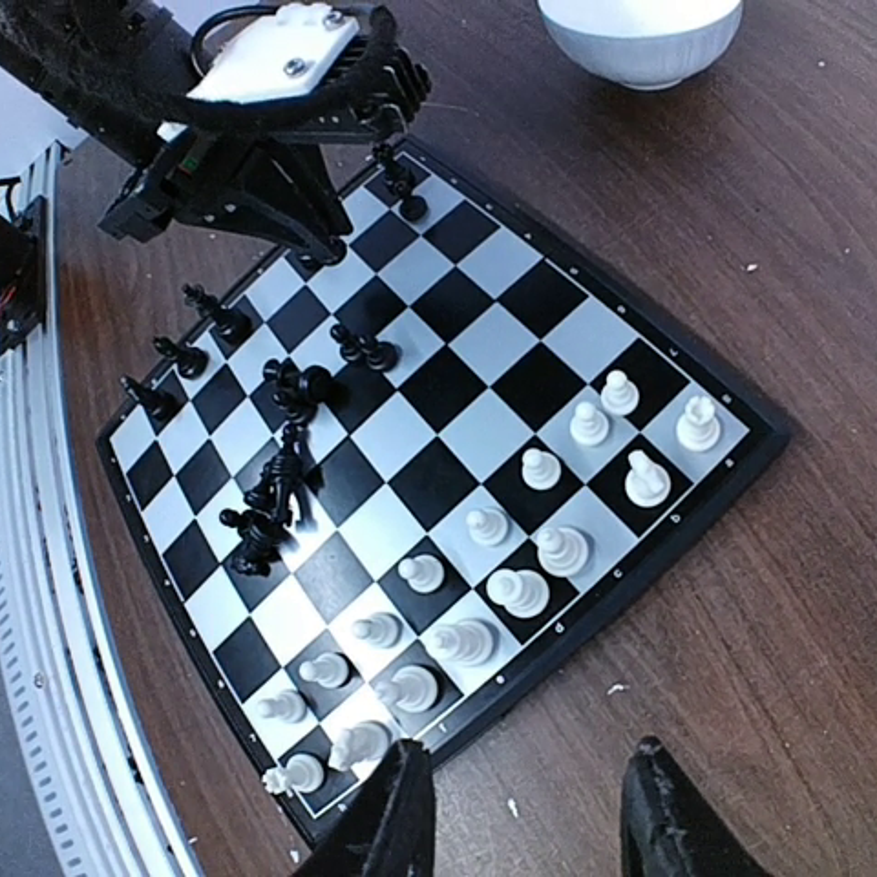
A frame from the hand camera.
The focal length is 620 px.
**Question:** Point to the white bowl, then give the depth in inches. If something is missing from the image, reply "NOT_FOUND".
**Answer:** (638, 28), 10.8 inches

